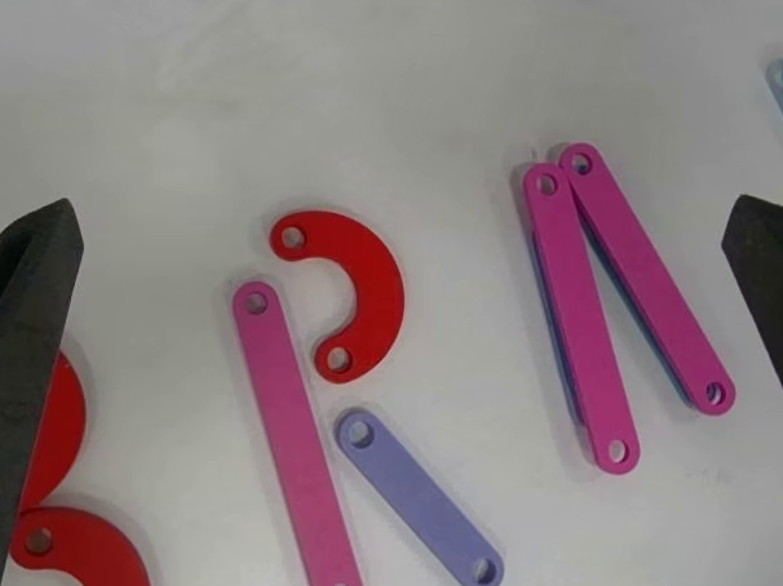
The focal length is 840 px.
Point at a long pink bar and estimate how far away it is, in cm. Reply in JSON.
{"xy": [556, 227], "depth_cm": 34.4}
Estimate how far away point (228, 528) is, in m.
0.30
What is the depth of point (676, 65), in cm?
38.6
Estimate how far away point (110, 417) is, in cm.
30.3
